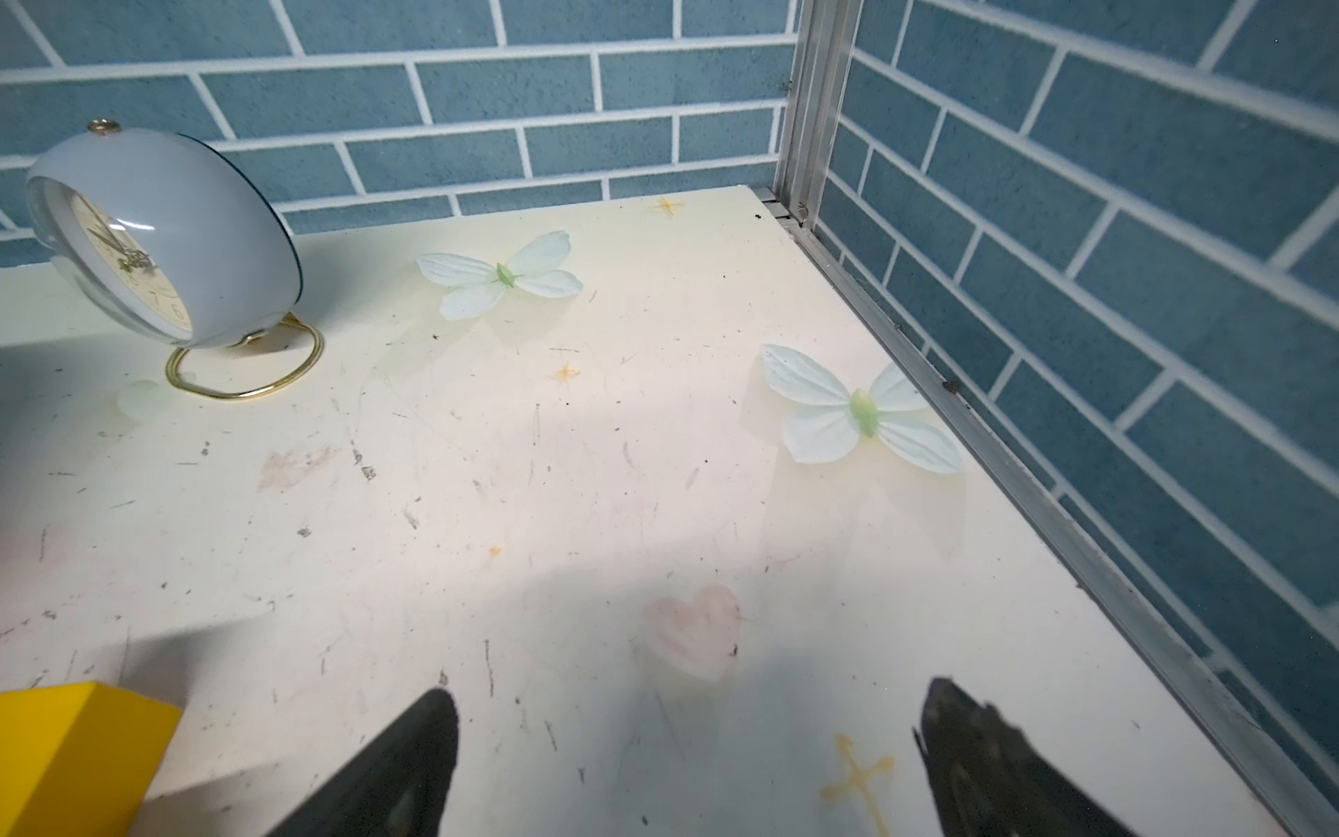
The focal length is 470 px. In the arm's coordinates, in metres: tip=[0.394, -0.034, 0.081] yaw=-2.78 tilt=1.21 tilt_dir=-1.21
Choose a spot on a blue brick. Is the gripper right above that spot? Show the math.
Blue brick: at (1234, 172)
Where the gripper would land: (673, 777)
Offset right in the image ≈ 0.216 m
Offset up in the image ≈ 0.164 m
Image right, in the arm's axes = (cos(yaw), sin(yaw)) = (cos(-2.78), sin(-2.78)) = (-0.935, -0.354)
Image up, in the arm's axes = (-sin(yaw), cos(yaw)) = (0.354, -0.935)
Move = offset right * image right + offset up * image up = 0.216 * (-0.935, -0.354) + 0.164 * (0.354, -0.935) = (-0.144, -0.230) m
Goal = tip + move = (0.394, -0.034) + (-0.144, -0.230) = (0.250, -0.264) m
Length of the move = sqrt((-0.144)^2 + (-0.230)^2) = 0.271 m
Lined up (within 0.02 m)? 0.271 >= 0.02, so no
